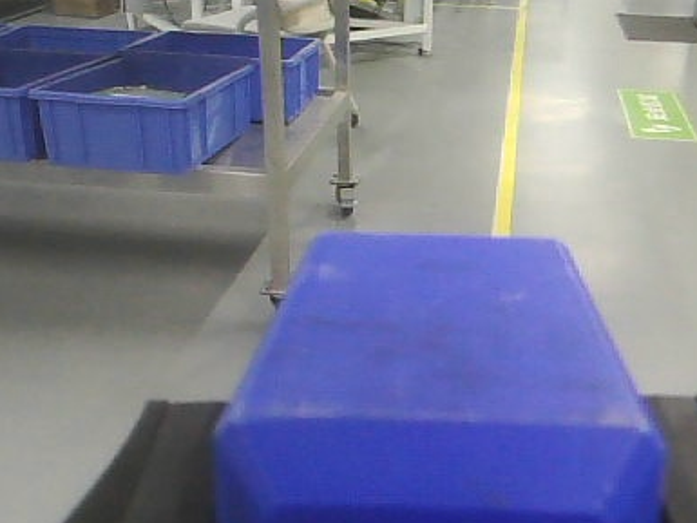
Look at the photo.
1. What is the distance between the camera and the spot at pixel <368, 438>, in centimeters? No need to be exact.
The camera is 8 centimeters from the spot at pixel <368, 438>.
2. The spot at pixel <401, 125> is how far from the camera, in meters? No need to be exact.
About 3.58 meters.
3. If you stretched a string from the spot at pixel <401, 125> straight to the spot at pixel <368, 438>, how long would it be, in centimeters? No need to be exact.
Looks like 355 centimeters.
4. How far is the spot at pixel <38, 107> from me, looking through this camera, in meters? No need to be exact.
I'd say 1.99 meters.
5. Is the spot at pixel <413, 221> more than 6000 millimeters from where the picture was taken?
No.
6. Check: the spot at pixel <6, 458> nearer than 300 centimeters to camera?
Yes.
